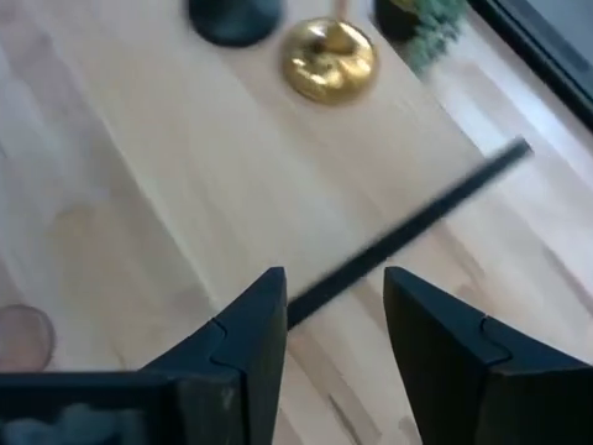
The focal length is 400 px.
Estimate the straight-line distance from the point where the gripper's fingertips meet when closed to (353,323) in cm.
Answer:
27.5

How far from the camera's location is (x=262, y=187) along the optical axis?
0.245m

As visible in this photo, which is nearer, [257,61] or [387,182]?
[387,182]

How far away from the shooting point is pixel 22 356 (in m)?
0.328

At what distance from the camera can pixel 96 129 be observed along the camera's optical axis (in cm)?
40.9

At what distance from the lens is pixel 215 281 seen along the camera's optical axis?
226 mm

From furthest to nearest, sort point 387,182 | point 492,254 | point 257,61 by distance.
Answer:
point 492,254, point 257,61, point 387,182

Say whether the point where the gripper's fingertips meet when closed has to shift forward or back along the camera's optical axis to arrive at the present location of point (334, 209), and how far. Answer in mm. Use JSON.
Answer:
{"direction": "forward", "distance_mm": 134}

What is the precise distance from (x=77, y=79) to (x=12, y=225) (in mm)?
193

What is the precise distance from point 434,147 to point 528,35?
0.314m

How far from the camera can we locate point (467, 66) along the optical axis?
45.8cm

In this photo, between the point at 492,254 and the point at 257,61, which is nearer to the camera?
the point at 257,61

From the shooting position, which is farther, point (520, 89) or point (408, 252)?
point (520, 89)

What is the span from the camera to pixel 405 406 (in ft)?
1.155

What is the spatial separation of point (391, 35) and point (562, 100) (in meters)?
0.211

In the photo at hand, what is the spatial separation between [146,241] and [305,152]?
0.203 m

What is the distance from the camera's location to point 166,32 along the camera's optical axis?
0.273 meters

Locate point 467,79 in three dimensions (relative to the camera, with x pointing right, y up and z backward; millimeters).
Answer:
(196, 164, -453)

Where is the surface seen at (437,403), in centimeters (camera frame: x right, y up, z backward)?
(2.7, -3.4, -7.6)

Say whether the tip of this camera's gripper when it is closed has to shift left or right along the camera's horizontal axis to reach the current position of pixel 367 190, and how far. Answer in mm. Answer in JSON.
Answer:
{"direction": "right", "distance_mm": 31}

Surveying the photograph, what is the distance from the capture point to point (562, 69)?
445 millimetres

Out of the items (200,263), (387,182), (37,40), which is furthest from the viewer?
(37,40)

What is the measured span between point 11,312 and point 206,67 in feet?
0.875

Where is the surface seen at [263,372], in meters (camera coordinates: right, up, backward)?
(-0.006, -0.026, -0.070)

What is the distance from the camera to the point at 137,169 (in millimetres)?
244

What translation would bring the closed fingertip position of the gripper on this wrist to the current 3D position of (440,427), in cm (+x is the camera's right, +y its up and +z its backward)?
(1.4, -2.1, 3.4)

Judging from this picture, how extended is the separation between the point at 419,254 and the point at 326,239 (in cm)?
18.8
